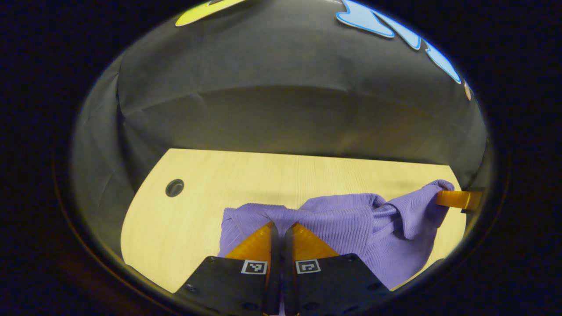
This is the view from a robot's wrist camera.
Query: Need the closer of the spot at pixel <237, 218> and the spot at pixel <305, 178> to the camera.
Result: spot at pixel <237, 218>
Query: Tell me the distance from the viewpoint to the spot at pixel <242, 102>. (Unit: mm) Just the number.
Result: 262
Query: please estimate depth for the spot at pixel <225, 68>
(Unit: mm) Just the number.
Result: 205
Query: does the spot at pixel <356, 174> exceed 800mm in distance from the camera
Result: No
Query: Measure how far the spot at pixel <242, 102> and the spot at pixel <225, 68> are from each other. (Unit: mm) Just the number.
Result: 96
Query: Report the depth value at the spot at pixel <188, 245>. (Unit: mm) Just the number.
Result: 175
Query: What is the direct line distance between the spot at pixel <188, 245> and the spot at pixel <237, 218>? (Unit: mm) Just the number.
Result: 163
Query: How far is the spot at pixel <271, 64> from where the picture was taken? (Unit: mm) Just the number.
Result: 199
